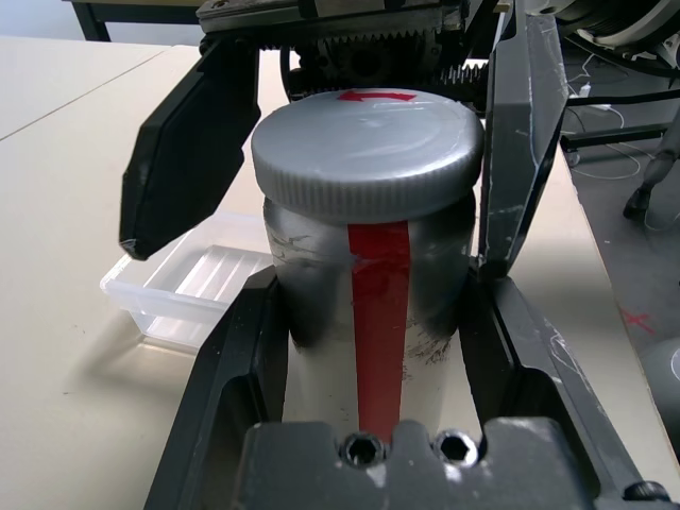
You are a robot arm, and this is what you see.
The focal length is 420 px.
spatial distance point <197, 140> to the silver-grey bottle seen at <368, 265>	7.3 cm
